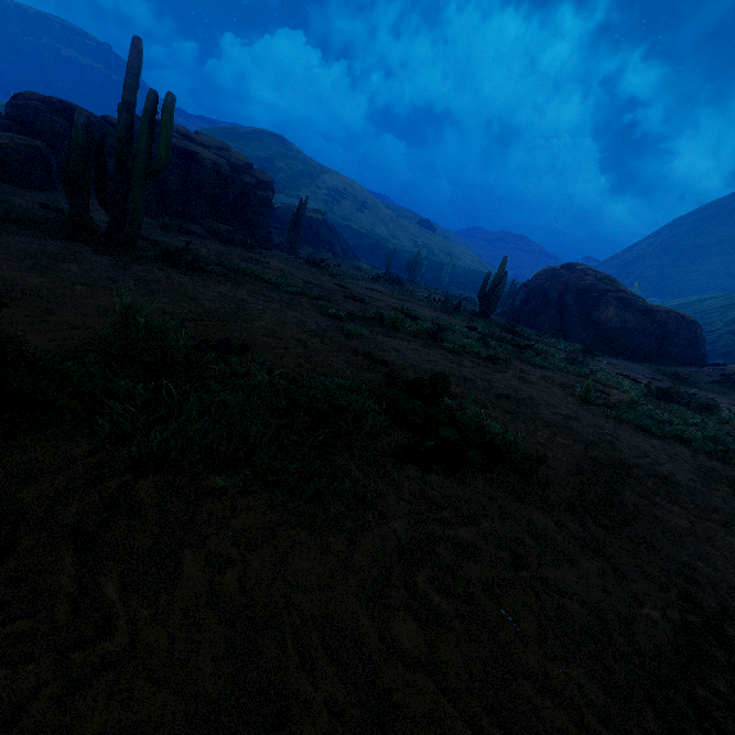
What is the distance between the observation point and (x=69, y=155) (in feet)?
25.4

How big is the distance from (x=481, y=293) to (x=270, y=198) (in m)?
12.6

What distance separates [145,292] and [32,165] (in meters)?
12.4

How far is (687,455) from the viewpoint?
6013 mm

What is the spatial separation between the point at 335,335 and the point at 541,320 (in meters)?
22.9

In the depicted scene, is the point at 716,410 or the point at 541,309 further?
the point at 541,309

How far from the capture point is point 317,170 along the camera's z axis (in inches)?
3081

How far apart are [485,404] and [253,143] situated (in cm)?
8605

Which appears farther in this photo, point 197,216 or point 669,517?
point 197,216

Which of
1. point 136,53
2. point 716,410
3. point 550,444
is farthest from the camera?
point 716,410

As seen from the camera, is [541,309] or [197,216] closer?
[197,216]

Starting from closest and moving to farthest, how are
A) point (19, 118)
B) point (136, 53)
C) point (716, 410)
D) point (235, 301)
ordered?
point (235, 301) → point (136, 53) → point (716, 410) → point (19, 118)

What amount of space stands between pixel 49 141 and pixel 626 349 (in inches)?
1174

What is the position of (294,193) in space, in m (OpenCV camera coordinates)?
(-12.02, -28.52, 66.66)

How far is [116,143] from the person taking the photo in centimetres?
810

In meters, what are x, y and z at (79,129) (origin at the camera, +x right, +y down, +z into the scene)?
(-5.21, -4.31, 7.24)

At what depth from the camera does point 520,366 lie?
9.60 metres

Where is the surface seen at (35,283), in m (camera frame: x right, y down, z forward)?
(-3.64, -0.93, 4.36)

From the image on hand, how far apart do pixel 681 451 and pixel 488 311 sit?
13199mm

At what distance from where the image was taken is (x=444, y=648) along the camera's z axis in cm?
161

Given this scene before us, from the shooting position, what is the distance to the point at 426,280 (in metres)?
65.4

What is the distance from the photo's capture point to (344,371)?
474 cm

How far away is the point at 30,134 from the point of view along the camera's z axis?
1675cm
